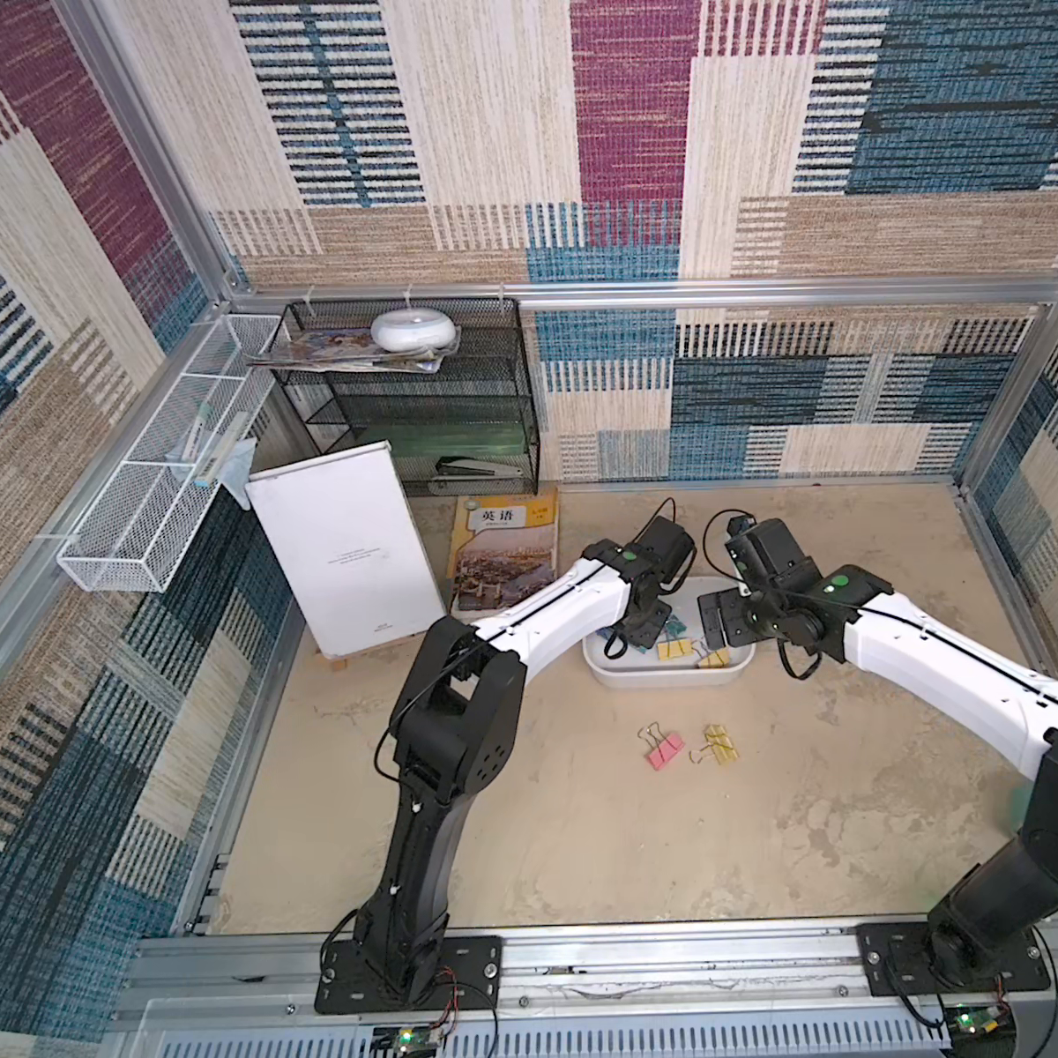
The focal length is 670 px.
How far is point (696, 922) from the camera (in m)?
0.787
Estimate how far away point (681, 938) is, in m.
0.785
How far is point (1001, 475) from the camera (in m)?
1.169
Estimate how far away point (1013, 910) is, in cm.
57.6
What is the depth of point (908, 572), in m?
1.099
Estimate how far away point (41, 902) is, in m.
0.649
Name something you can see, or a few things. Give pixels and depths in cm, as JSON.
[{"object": "black stapler", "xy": [453, 464], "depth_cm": 112.4}, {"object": "white round device", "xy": [414, 331], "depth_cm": 87.7}, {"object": "black mesh shelf rack", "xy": [464, 428], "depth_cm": 111.5}, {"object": "magazine on shelf", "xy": [355, 350], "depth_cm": 91.7}]
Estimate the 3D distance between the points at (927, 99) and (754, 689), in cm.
77.4
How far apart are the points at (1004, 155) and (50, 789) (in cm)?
128.7
